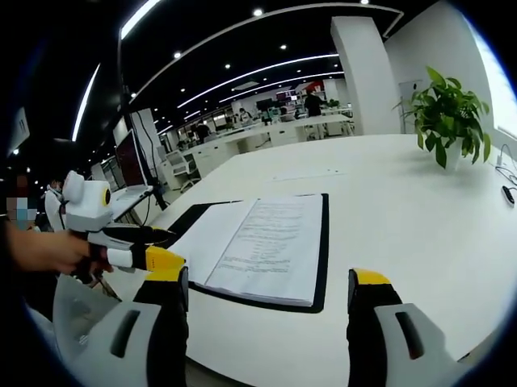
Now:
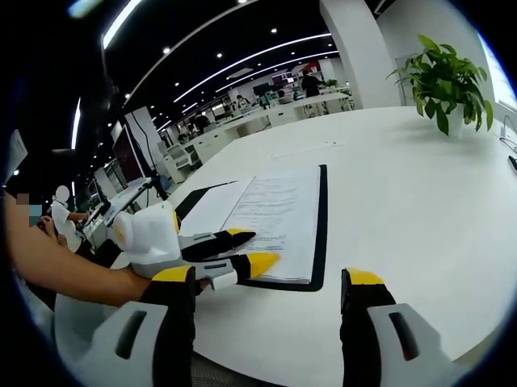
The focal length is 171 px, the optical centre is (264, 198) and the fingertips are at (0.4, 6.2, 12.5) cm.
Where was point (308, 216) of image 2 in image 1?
[311, 244]
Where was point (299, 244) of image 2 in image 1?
[302, 269]
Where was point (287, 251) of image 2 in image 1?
[291, 275]
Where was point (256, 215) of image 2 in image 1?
[261, 238]
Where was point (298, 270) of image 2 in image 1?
[300, 292]
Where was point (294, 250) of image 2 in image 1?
[297, 274]
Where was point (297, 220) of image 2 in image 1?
[301, 247]
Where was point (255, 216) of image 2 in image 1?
[260, 239]
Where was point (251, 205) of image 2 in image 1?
[256, 228]
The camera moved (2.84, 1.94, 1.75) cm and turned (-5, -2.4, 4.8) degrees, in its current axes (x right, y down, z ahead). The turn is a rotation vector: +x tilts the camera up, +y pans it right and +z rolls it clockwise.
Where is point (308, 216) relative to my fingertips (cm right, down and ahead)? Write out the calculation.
Same point in image 1: (311, 244)
Lens distortion: too large to triangulate
Depth by eye ≈ 26.7 cm
Right of the camera ≈ 6.9 cm
Down from the camera ≈ 3.0 cm
Offset = (right, down, depth) - fingertips = (6.9, 3.0, 26.7) - (0.4, 6.2, 12.5) = (6.5, -3.2, 14.2) cm
If I closed now, would that point be between the fingertips? no
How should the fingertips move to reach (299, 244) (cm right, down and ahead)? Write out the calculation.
Same point in image 1: (302, 269)
Lens distortion: too large to triangulate
Depth by eye ≈ 22.8 cm
Right of the camera ≈ 4.8 cm
Down from the camera ≈ 6.5 cm
Offset = (right, down, depth) - fingertips = (4.8, 6.5, 22.8) - (0.4, 6.2, 12.5) = (4.4, 0.3, 10.3) cm
If I closed now, would that point be between the fingertips? no
